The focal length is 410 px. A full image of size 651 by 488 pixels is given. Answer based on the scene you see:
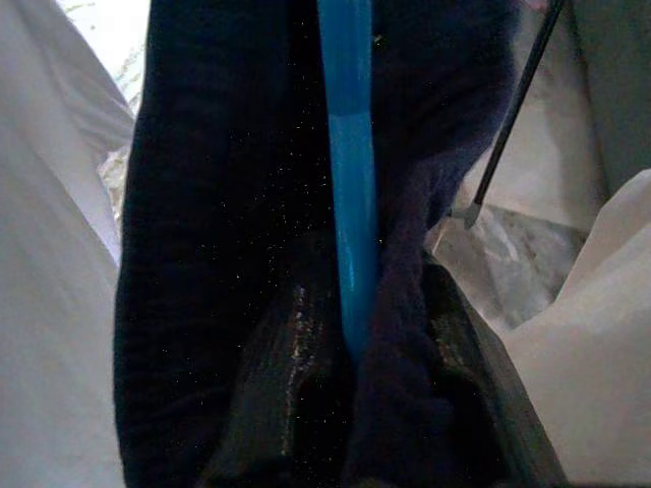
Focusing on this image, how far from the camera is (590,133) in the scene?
90.4 centimetres

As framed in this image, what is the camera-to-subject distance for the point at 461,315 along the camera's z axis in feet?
0.215

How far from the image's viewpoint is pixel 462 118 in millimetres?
90

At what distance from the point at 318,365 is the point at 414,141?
0.054 metres

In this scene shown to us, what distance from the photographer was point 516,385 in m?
0.060

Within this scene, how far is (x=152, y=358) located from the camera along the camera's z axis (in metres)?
0.088

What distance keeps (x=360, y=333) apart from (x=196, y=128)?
62mm

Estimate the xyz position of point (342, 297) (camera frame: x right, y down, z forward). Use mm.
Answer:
(3, 9, 67)

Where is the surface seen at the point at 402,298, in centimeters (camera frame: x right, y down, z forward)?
(1.2, 0.9, 6.3)

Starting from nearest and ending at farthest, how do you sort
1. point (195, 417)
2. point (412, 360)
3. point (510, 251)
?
point (412, 360) < point (195, 417) < point (510, 251)

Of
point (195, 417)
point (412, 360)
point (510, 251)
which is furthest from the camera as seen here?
point (510, 251)

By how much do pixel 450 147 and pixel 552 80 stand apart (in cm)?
109.1

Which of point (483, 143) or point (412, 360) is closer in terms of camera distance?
point (412, 360)

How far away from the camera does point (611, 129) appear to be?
82.5 centimetres

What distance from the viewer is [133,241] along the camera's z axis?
0.089 metres

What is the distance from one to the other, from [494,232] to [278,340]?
2.810 feet

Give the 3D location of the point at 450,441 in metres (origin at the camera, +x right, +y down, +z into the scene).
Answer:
(0.017, 0.027, 0.056)

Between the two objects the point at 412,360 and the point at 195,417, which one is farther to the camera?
the point at 195,417

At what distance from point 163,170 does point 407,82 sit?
0.058 meters

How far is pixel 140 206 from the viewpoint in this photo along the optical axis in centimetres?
9.1

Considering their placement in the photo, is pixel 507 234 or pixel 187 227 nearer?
pixel 187 227

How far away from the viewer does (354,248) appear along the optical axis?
68 millimetres
